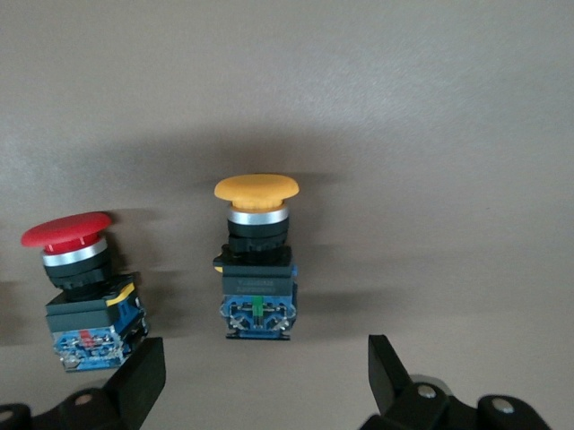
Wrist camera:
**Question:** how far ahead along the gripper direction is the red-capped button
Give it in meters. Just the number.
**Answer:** 0.01

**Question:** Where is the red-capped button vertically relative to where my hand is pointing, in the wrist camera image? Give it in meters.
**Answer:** 0.05 up

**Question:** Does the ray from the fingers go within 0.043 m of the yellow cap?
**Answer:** No.

